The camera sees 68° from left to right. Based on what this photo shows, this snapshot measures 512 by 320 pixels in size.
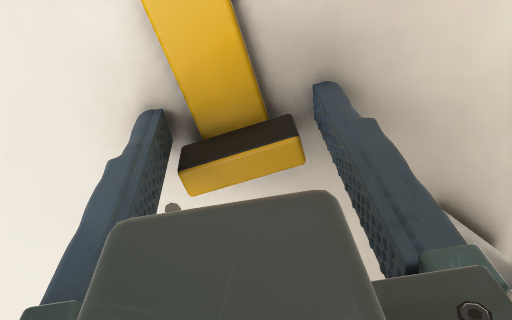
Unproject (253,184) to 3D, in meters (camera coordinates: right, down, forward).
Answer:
(-0.001, 0.012, 0.189)

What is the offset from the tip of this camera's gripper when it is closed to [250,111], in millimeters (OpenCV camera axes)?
(4, 0, -9)

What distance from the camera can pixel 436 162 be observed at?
0.621ft

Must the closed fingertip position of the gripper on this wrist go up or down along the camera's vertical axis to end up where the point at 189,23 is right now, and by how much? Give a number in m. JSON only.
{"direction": "up", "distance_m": 0.029}

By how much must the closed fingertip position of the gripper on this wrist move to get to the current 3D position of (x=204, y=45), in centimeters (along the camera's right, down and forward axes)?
(-1.2, -2.2, -2.5)

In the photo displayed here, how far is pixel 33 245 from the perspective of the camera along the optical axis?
20.0 centimetres

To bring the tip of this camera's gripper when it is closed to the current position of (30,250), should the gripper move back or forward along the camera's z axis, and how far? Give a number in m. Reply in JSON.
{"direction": "forward", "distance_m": 0.035}

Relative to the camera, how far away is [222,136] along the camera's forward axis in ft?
0.53

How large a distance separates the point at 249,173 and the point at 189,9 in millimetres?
64

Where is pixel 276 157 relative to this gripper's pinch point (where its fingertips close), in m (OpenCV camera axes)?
(0.015, 0.020, -0.020)

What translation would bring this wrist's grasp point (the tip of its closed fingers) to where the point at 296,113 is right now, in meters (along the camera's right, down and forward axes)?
(0.025, 0.000, 0.002)

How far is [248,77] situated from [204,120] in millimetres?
26

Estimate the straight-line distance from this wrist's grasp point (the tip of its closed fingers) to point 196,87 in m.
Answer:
0.03

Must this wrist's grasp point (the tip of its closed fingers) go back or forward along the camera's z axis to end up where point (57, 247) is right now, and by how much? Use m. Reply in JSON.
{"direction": "forward", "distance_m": 0.035}

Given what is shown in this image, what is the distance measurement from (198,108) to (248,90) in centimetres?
2.2

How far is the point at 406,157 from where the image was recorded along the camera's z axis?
186mm

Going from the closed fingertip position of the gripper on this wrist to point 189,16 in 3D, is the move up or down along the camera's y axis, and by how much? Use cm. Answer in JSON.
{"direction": "up", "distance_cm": 3.1}

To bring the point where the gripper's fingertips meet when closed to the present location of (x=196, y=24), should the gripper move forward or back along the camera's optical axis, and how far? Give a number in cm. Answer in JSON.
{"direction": "back", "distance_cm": 2.9}

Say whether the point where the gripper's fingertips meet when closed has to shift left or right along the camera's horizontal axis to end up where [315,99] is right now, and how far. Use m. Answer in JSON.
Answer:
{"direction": "right", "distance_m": 0.031}

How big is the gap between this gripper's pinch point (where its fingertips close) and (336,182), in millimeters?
62
